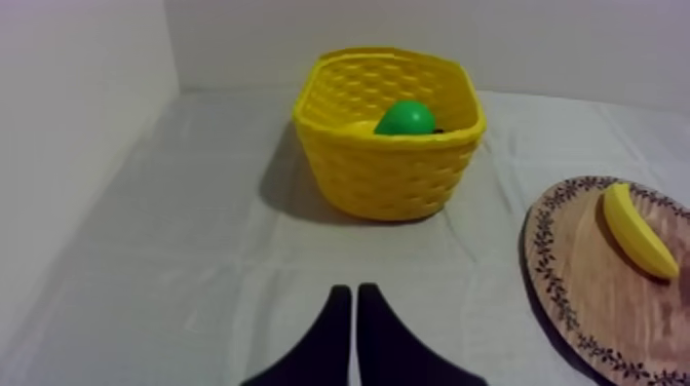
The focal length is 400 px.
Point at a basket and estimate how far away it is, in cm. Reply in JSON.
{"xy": [390, 168], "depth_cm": 35.8}
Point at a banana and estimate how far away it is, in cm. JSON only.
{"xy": [639, 230], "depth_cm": 33.5}
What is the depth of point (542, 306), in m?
0.31
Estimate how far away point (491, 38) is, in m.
0.62
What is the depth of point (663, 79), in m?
0.61
